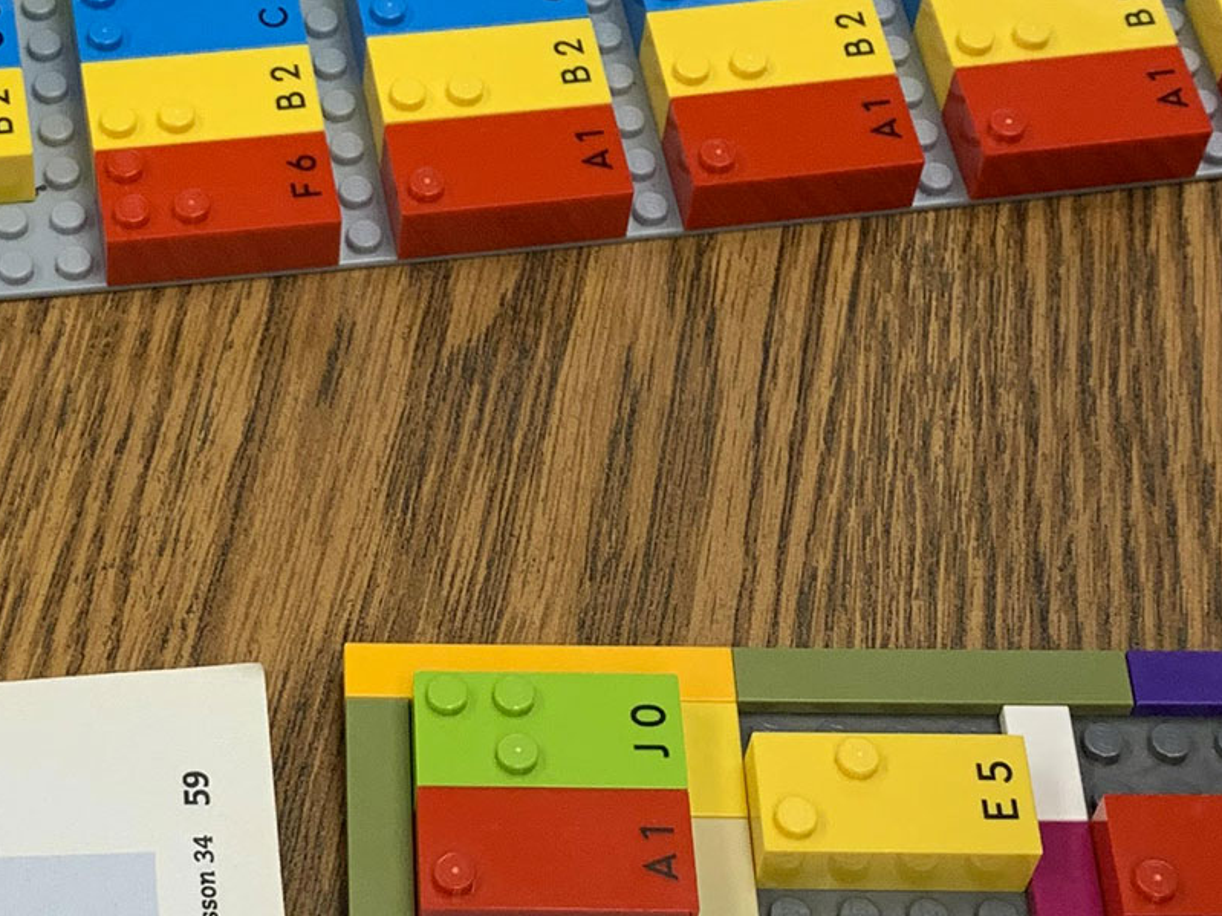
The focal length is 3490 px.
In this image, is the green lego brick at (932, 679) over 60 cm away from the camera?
No
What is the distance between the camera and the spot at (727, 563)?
42.1 cm
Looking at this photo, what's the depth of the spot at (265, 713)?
40.7 cm
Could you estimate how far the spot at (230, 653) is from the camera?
41.4 cm
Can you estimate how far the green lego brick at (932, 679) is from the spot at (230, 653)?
8.3 cm
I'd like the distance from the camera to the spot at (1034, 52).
45.6 cm
